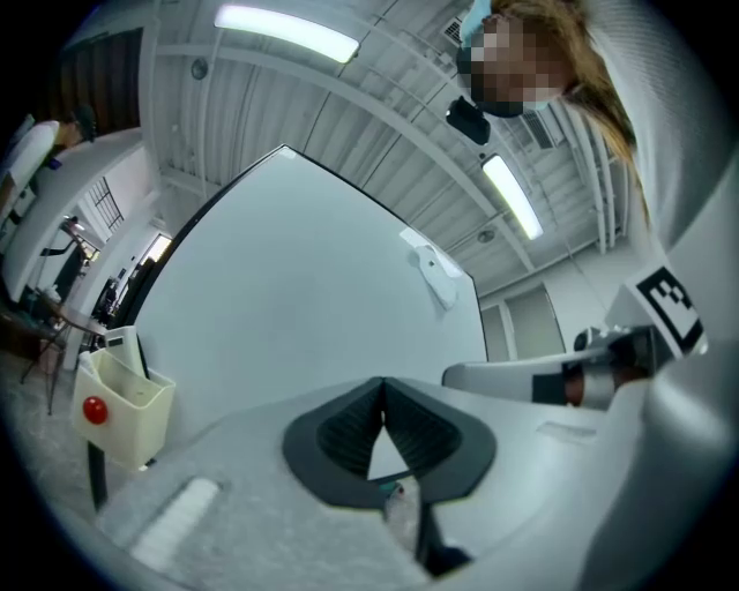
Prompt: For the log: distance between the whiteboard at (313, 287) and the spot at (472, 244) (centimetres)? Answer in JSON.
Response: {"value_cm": 230}

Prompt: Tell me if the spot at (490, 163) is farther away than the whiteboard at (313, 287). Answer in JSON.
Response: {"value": true}

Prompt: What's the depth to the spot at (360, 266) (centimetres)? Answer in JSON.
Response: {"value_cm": 46}

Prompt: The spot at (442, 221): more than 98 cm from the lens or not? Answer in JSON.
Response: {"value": true}

